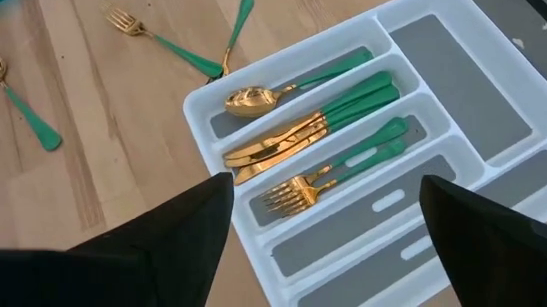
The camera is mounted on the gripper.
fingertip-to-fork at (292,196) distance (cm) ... 26
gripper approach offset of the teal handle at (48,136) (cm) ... 28
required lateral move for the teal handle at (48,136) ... left
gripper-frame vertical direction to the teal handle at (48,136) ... down
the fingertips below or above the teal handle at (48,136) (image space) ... below
